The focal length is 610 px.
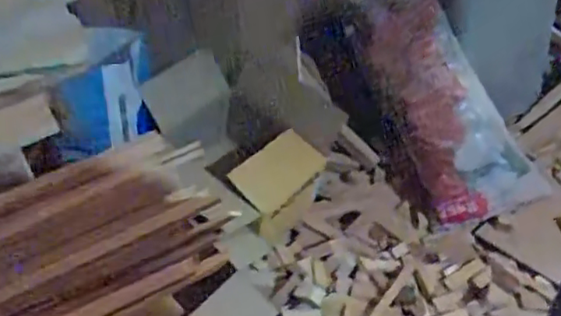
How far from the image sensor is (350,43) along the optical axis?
67.42 inches

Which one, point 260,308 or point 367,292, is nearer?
point 260,308

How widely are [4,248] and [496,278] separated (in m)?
1.339

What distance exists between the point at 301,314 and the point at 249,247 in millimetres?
242

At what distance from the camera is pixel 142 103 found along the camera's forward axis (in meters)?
1.427

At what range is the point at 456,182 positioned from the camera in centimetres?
176.2

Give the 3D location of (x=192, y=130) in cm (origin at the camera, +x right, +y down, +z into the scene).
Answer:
(-22.5, -7.1, 157.9)

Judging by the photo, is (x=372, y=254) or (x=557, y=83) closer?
(x=372, y=254)

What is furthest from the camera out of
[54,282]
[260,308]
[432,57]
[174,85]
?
[432,57]

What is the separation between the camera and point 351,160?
6.035 feet

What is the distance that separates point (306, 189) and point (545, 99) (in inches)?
46.46

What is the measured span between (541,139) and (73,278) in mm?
1971

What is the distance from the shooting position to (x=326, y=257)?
1.735 meters

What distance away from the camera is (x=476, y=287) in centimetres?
167.0

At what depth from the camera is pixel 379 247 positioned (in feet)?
5.839

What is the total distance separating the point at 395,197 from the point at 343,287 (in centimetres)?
35.5

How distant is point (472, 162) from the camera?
5.692 feet

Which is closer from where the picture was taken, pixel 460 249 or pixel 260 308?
pixel 260 308

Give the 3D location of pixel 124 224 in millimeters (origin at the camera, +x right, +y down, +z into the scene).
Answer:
(-201, 86, 805)

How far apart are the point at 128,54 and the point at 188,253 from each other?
554 mm

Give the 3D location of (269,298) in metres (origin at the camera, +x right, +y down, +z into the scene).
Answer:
(-0.028, 0.356, 1.568)

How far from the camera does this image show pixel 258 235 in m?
1.726

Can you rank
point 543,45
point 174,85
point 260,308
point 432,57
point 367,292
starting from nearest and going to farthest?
point 174,85 → point 260,308 → point 367,292 → point 432,57 → point 543,45
